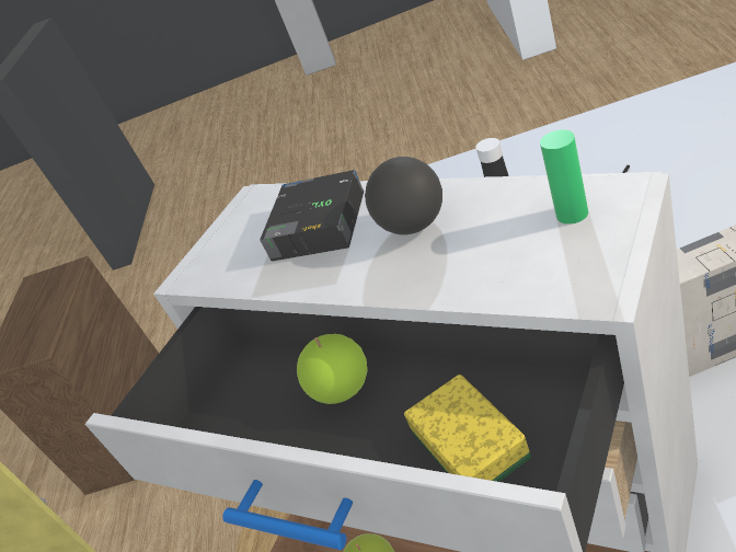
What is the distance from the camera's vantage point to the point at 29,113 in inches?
103.77

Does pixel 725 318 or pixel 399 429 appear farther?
pixel 725 318

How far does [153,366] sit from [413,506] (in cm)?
30.0

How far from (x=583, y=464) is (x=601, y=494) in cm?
9.5

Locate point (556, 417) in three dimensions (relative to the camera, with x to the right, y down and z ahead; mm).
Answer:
(146, 110, 574)

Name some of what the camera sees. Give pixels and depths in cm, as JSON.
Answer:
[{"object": "sponge", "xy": [467, 433], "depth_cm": 55.8}, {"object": "ball", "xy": [403, 195], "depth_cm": 61.0}, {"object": "cylinder", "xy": [564, 176], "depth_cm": 56.6}]

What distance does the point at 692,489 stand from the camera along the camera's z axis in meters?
0.80

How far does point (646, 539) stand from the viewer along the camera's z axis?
2.234ft

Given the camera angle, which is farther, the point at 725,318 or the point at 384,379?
the point at 725,318

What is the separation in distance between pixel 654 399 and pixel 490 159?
42.7 centimetres

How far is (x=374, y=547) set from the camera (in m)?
0.82

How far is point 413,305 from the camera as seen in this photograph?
583mm

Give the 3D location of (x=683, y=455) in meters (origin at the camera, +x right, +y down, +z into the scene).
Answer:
(0.315, 0.178, 0.733)

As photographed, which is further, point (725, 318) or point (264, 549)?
point (264, 549)

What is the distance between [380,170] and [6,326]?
167.6cm

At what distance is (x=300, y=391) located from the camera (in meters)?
0.69

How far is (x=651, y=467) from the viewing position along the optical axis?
59.5 cm

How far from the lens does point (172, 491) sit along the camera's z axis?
80.17 inches
